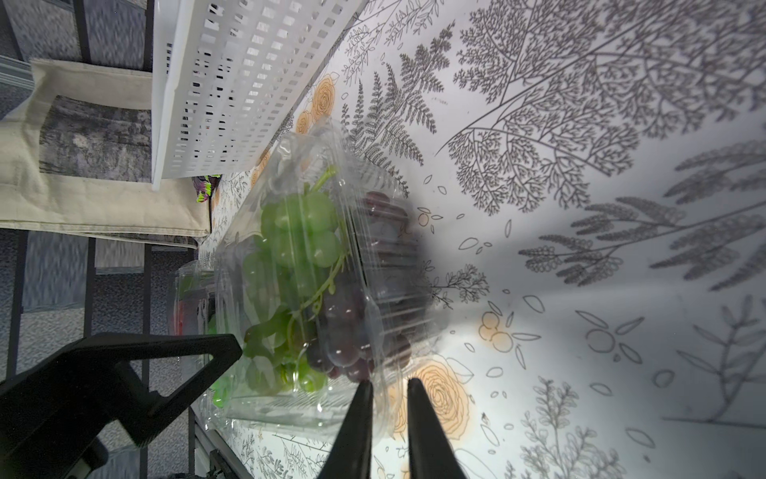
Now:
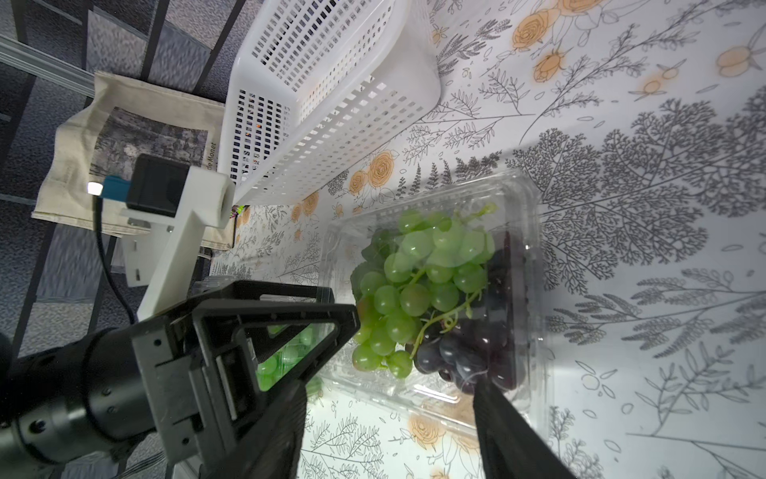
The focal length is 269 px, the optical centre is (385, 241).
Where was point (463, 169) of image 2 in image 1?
[410, 67]
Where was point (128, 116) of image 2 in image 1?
[73, 104]
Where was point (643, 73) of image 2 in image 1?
out of view
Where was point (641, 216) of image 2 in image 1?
[680, 46]
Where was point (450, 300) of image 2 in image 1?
moved
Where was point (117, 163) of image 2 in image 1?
[69, 157]
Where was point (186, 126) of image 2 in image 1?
[140, 107]
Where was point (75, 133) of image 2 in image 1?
[14, 129]
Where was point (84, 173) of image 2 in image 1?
[35, 172]
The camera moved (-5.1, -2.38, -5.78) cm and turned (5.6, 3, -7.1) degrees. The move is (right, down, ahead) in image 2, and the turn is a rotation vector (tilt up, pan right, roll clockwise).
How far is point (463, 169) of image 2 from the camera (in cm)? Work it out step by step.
In image 1: (410, 67)
Lens distortion: small, but non-square pixels can throw off triangulation
Depth by eye ~ 23.5 cm
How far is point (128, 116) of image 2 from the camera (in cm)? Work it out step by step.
In image 1: (73, 104)
Lens distortion: small, but non-square pixels can throw off triangulation
Depth by eye ~ 56.9 cm
